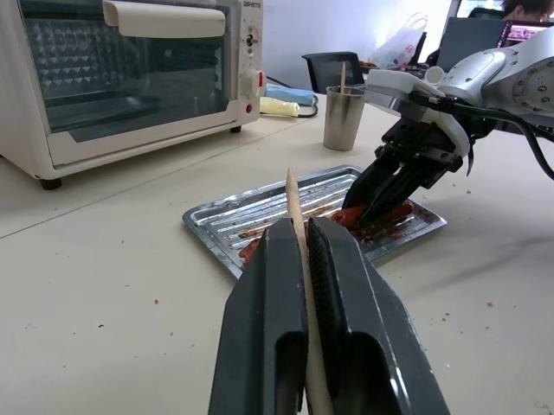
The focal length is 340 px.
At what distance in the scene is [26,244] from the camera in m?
0.270

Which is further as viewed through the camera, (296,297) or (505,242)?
(505,242)

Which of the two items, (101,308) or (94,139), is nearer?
(101,308)

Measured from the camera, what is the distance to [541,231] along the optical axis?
342 mm

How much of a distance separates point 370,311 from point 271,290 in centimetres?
1.9

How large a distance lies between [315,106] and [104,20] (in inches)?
19.37

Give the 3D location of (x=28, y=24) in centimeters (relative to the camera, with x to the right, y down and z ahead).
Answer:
(-20.7, -15.4, 28.2)

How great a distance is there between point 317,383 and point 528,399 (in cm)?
18.6

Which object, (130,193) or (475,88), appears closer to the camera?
(475,88)

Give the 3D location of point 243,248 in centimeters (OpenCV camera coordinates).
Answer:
(-2.7, 3.3, 27.8)

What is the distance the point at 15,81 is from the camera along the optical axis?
29.2cm

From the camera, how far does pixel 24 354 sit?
0.183 meters

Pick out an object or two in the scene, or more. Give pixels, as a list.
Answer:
- wooden skewer [296,217]

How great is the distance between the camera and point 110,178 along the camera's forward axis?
1.262 feet

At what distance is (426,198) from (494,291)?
0.152 m

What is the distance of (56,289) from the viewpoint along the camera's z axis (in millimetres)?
228

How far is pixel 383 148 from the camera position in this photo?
0.329 m

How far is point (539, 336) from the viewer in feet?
0.724
